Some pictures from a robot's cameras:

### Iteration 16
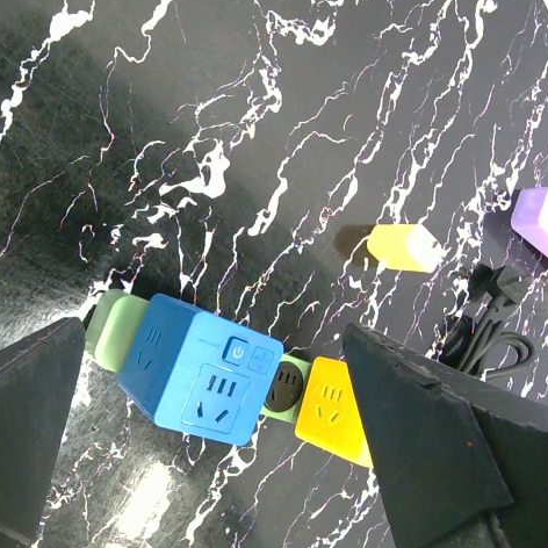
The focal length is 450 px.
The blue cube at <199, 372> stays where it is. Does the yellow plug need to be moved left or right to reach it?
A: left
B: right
A: left

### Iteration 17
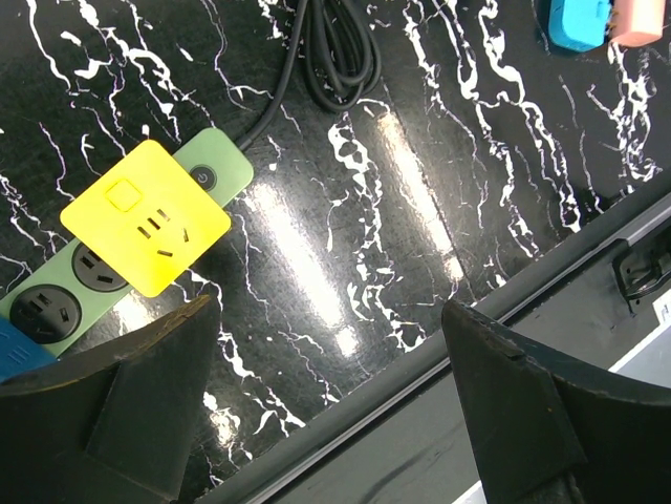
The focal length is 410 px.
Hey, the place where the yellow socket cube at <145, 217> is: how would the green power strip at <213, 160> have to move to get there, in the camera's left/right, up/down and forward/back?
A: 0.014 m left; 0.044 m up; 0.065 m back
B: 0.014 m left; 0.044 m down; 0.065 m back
B: 0.014 m left; 0.044 m down; 0.065 m back
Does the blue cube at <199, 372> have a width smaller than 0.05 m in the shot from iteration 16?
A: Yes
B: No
B: No
